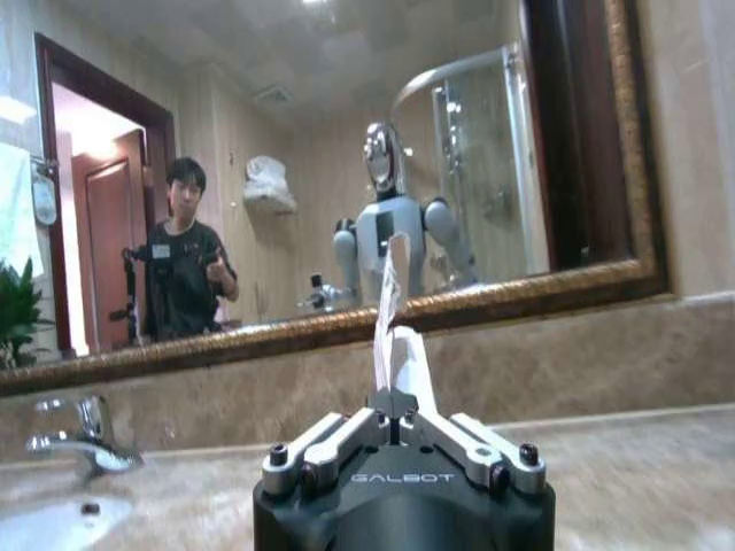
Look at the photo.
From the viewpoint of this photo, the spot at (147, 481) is 0.661 meters away.
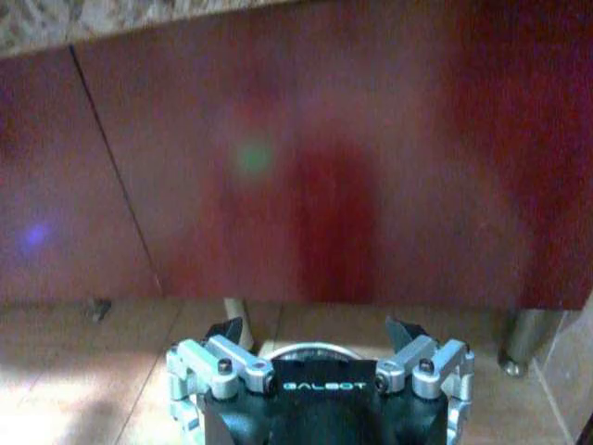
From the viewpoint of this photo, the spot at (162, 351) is 0.787 meters away.
